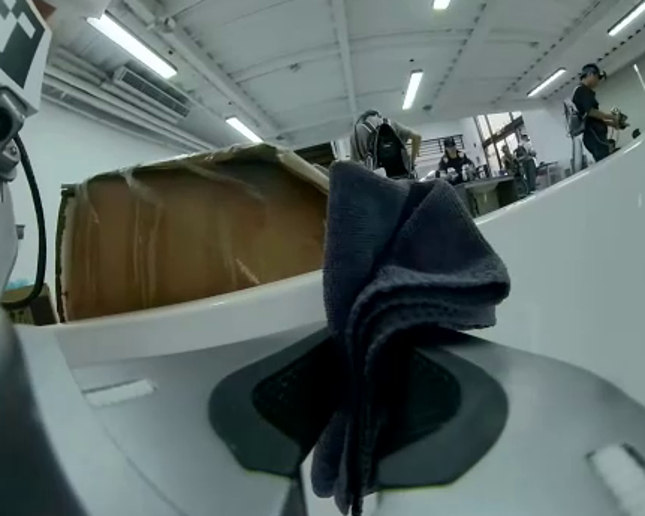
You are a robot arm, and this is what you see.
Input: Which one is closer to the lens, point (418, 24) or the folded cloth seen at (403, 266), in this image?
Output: That's the folded cloth seen at (403, 266).
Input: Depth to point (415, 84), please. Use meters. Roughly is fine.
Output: Estimated at 2.75 meters.
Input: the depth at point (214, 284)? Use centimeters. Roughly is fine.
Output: About 19 centimeters from the camera.
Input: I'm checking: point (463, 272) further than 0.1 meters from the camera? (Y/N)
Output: N
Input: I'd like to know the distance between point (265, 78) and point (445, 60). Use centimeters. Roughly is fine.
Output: About 295 centimeters apart.
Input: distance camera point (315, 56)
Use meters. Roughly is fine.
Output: It's about 2.33 meters away.
